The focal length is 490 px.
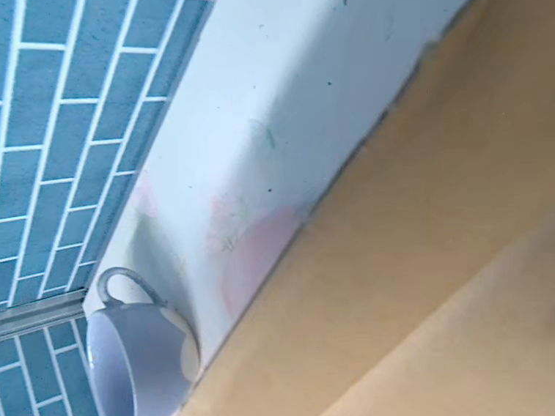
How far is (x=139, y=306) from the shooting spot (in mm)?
484

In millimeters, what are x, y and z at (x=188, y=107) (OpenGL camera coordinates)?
(-81, 87, -458)

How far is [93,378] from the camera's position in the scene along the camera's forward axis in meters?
0.522

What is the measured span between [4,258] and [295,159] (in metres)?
0.474

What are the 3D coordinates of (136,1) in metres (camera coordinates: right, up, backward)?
(-0.117, 0.160, -0.407)

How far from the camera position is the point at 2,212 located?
1.830ft

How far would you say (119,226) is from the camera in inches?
24.91

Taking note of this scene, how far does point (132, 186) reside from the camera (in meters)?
0.587

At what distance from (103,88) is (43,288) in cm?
41.8

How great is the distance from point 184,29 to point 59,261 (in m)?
0.408

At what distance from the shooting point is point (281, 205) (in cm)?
37.3

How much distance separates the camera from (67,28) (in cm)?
39.9

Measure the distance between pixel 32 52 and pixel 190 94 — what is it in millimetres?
132

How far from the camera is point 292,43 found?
0.340 m

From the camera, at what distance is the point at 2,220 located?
57.2 centimetres

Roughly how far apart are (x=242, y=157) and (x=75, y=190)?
0.281 metres

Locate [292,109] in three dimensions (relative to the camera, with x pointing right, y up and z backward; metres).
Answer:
(0.012, 0.065, -0.348)
